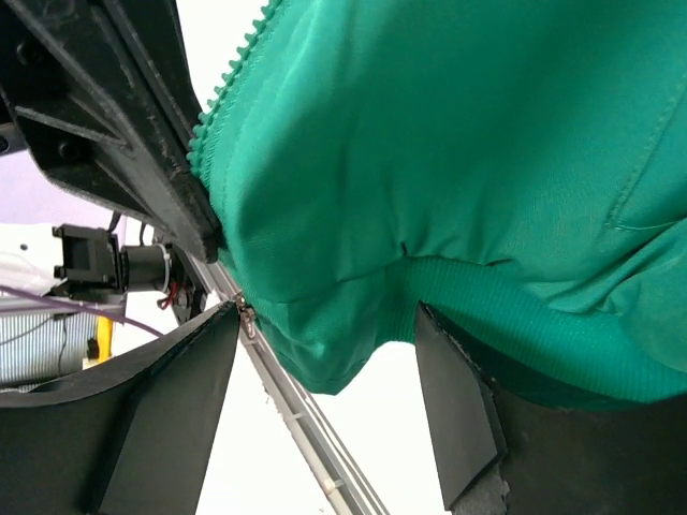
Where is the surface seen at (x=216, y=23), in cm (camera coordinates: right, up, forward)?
(-13.9, 26.2, 45.3)

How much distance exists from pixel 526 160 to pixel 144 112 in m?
0.10

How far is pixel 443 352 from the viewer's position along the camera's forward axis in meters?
0.11

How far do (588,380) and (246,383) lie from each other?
1.090 ft

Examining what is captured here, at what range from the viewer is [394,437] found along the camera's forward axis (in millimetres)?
248

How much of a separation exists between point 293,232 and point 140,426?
5.7 cm

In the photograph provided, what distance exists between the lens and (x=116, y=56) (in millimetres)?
103

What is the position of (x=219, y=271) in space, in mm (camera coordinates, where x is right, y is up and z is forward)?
(-138, -9, 467)

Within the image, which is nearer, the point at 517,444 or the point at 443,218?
the point at 517,444

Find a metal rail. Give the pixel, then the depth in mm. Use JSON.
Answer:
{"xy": [312, 430], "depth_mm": 320}

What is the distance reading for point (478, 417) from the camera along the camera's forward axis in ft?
0.27

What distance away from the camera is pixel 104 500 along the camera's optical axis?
0.231 feet

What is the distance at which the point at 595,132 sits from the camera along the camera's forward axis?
0.10 metres

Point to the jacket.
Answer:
(451,161)

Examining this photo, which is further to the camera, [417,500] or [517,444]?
[417,500]

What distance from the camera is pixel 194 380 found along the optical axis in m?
0.11

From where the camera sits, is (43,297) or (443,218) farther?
(43,297)

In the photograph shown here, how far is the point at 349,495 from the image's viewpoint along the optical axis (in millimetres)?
284

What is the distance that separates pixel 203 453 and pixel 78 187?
0.09 meters
